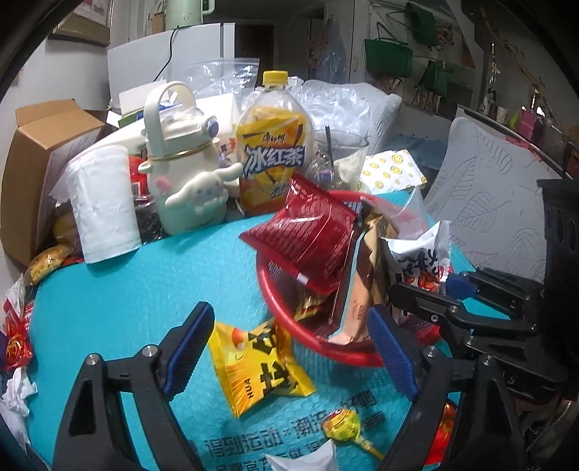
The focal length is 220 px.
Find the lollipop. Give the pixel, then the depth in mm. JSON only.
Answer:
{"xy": [344, 426], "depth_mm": 108}

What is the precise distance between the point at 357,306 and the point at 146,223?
30.8 centimetres

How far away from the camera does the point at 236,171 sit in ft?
0.798

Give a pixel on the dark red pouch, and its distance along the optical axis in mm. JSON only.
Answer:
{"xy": [311, 239], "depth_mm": 154}

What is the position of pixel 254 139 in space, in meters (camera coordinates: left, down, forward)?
(0.038, -0.120, 0.231)

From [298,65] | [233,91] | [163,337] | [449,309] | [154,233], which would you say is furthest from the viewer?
[298,65]

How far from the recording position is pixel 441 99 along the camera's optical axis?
1.664 metres

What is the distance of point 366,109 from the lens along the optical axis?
0.457 meters

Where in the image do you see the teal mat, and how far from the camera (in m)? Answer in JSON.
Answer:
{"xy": [145, 290], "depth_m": 0.193}

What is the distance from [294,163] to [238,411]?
0.838 ft

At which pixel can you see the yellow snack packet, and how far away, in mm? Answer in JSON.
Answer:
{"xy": [259, 366], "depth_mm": 134}

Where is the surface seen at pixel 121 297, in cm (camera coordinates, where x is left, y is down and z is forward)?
(17.8, 5.6, 18.3)

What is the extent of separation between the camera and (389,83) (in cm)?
137.5

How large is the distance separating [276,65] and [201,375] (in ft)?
12.841

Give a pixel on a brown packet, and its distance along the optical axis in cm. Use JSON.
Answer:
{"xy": [366, 290], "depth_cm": 12.3}

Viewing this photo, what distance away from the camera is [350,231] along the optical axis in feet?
0.515

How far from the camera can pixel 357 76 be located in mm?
1372

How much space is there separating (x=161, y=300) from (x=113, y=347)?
0.242ft

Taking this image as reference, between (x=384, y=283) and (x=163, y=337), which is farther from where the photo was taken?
(x=163, y=337)

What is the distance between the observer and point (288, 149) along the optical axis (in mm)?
243

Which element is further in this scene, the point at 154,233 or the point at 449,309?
the point at 154,233

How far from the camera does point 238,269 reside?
0.722ft
